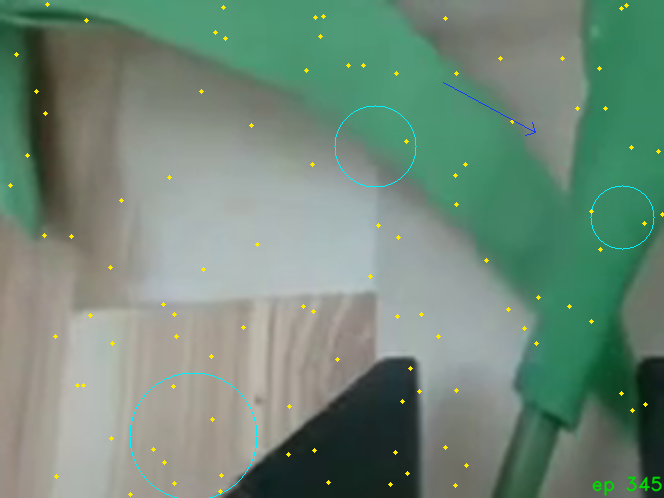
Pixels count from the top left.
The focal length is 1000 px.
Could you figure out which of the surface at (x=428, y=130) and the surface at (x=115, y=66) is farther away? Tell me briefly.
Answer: the surface at (x=115, y=66)
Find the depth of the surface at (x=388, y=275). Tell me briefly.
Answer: It's roughly 124 millimeters from the lens.
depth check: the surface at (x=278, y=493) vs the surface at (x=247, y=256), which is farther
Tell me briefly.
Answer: The surface at (x=247, y=256), I'd say.
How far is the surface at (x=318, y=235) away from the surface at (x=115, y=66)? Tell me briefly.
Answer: They're about 43 millimeters apart.
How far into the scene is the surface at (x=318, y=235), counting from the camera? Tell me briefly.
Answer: Somewhere near 129 millimeters.
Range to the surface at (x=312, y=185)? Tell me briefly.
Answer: Depth: 132 millimeters.
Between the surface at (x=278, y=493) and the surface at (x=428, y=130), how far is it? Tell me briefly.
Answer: Looks like 54 millimeters.
